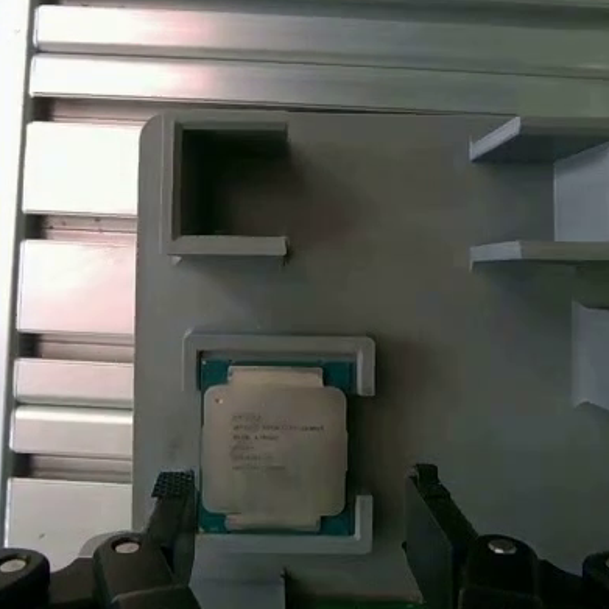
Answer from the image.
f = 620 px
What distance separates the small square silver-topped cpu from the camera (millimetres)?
approximately 182 mm
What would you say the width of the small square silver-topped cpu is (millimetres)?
approximately 42 mm
